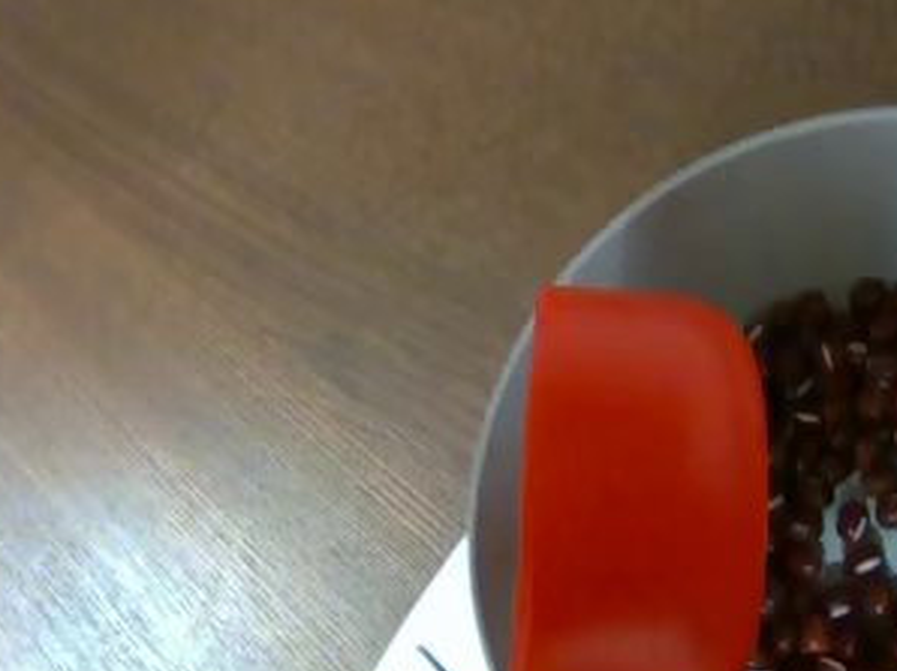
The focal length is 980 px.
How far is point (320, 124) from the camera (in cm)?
32.7
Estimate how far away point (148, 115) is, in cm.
37.4
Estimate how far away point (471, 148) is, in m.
0.293
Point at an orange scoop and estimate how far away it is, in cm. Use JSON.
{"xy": [642, 488], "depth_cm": 10.8}
